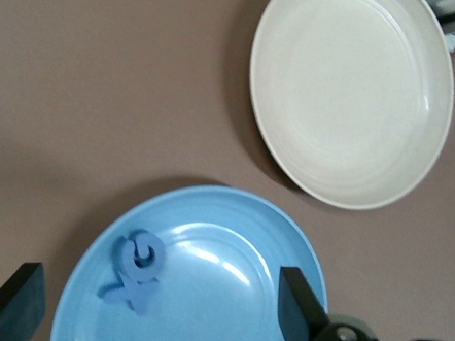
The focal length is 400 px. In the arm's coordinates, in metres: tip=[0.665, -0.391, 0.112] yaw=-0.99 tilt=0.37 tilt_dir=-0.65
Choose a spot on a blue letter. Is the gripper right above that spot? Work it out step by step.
Blue letter: pixel (136, 270)
Where the gripper would land: (119, 236)
Offset right in the picture ≈ 0.012 m
Offset up in the picture ≈ -0.024 m
Picture right, in the arm's axes = (cos(yaw), sin(yaw)) = (cos(-0.99), sin(-0.99)) = (0.549, -0.836)
Picture up, in the arm's axes = (-sin(yaw), cos(yaw)) = (0.836, 0.549)
Move = offset right × picture right + offset up × picture up = 0.012 × (0.549, -0.836) + (-0.024) × (0.836, 0.549) = (-0.013, -0.023) m
Target = tip + move = (0.665, -0.391) + (-0.013, -0.023) = (0.652, -0.414) m
Distance to move = √((-0.013)² + (-0.023)²) = 0.026 m
Lined up (within 0.02 m)? 0.026 ≥ 0.02, so no
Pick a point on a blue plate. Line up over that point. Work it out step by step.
Blue plate: pixel (195, 327)
Where the gripper would land: (119, 236)
Offset right in the picture ≈ 0.056 m
Offset up in the picture ≈ -0.073 m
Picture right, in the arm's axes = (cos(yaw), sin(yaw)) = (cos(-0.99), sin(-0.99)) = (0.549, -0.836)
Picture up, in the arm's axes = (-sin(yaw), cos(yaw)) = (0.836, 0.549)
Move = offset right × picture right + offset up × picture up = 0.056 × (0.549, -0.836) + (-0.073) × (0.836, 0.549) = (-0.030, -0.087) m
Target = tip + move = (0.665, -0.391) + (-0.030, -0.087) = (0.635, -0.478) m
Distance to move = √((-0.030)² + (-0.087)²) = 0.092 m
Lined up before moving (within 0.02 m)? 0.092 ≥ 0.02, so no
